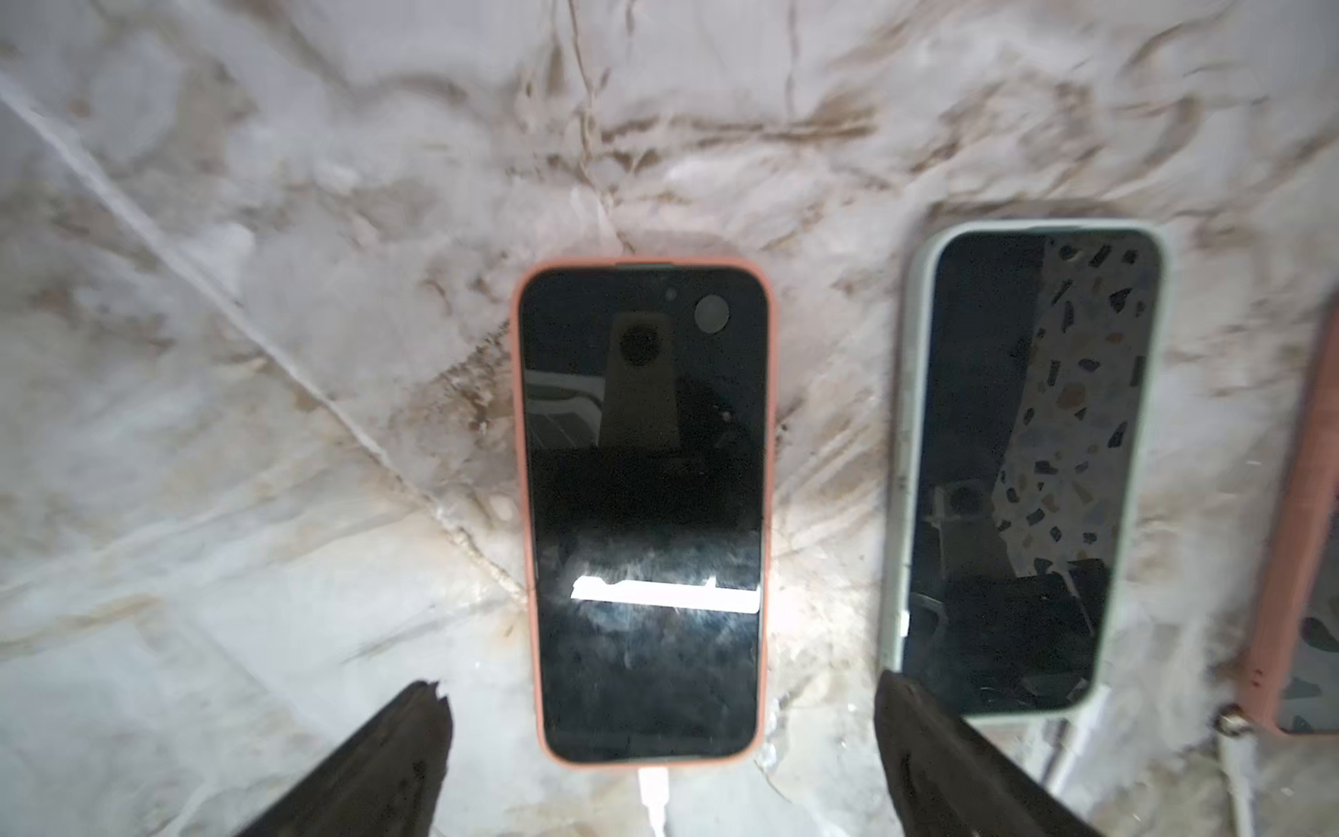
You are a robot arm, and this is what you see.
How long is the phone located at (644, 356) please in cm? Roughly is fine. Spell it out.
fourteen centimetres
Set the gripper width for the phone located at (644, 356): how wide is it in cm? Roughly is fine. Spell it out.
seven centimetres
